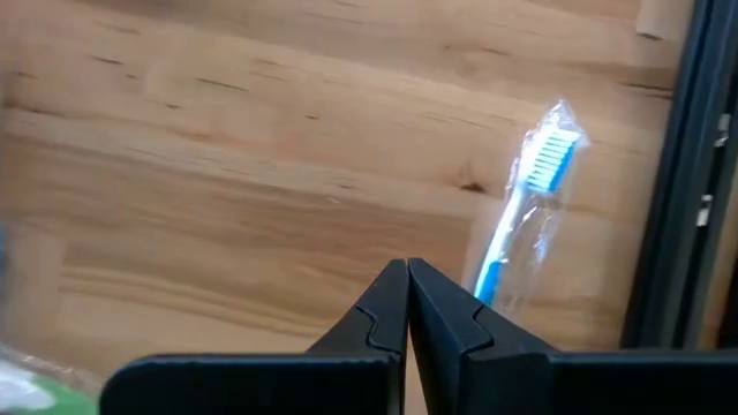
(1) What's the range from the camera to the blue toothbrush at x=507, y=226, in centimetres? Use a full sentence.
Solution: Along the camera's viewing axis, the blue toothbrush at x=507, y=226 is 17.3 cm out.
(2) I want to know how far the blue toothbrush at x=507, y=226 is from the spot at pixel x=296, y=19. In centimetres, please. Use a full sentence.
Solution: The real-world distance between the blue toothbrush at x=507, y=226 and the spot at pixel x=296, y=19 is approximately 13.1 cm.
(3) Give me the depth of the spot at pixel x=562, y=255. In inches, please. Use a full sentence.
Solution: The spot at pixel x=562, y=255 is at a depth of 7.0 in.
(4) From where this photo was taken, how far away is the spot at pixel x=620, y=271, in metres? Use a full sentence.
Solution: The depth of the spot at pixel x=620, y=271 is 0.181 m.
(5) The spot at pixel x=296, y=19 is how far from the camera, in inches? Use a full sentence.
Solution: The distance from the camera to the spot at pixel x=296, y=19 is 6.2 in.
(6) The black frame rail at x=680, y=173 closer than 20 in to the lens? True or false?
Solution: true
